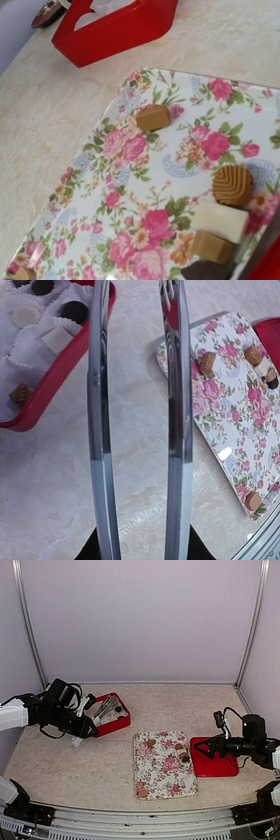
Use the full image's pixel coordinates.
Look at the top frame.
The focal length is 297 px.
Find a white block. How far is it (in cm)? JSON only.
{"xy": [220, 220], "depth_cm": 18.7}
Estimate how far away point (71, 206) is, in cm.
30.1
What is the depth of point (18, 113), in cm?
51.6
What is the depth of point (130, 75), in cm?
36.5
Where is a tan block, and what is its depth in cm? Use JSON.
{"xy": [153, 117], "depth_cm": 27.4}
